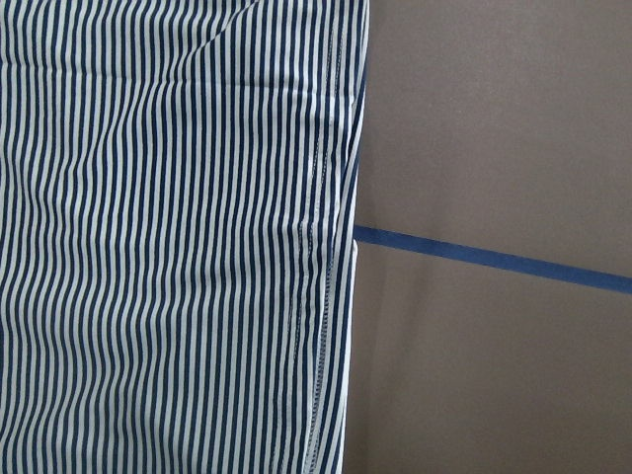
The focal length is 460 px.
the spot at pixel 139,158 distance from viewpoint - 30 centimetres
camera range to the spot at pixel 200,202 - 30 centimetres
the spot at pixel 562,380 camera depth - 28 centimetres
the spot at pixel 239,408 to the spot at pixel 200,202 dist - 13 centimetres
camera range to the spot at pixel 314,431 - 28 centimetres
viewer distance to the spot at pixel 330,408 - 28 centimetres
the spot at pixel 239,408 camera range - 29 centimetres
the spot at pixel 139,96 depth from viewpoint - 30 centimetres
